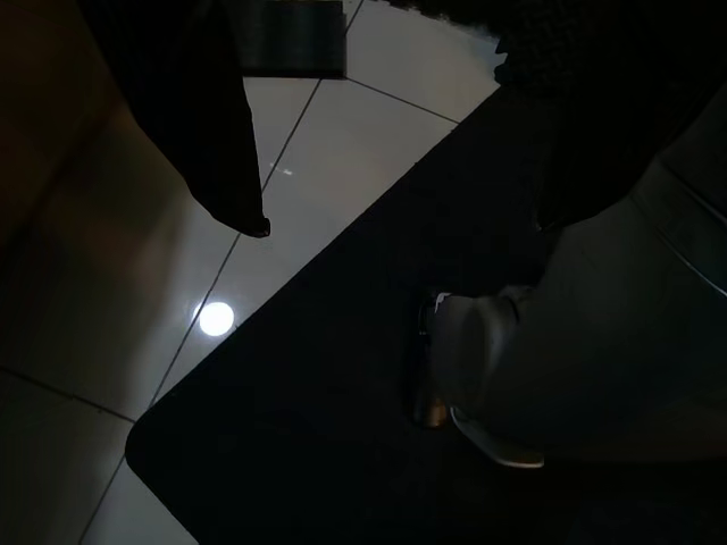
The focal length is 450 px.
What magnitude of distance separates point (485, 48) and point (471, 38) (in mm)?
30

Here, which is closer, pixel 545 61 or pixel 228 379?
pixel 228 379

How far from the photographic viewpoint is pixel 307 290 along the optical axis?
24.05 inches

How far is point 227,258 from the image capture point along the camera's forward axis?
615 mm

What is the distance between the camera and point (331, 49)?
72.6 centimetres

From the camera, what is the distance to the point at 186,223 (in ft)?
2.051

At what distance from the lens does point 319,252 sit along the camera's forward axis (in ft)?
2.057

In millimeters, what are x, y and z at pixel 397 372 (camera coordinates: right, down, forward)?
(44, 121, 589)

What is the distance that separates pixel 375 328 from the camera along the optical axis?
60.4 cm

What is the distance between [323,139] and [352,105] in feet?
0.255

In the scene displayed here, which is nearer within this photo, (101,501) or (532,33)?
(101,501)

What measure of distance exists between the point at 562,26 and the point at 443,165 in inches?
11.94

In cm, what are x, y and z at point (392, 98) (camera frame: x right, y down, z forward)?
(4.6, -28.9, 71.6)

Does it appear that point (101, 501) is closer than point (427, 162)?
Yes

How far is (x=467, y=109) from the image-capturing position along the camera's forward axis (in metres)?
0.727

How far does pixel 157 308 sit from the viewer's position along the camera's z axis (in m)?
0.589

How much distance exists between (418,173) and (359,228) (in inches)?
5.15

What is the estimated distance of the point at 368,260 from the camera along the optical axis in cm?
63.1

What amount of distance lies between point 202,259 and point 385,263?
249 mm

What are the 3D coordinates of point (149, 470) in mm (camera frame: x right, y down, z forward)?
(-253, 225, 531)

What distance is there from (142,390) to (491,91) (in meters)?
0.684
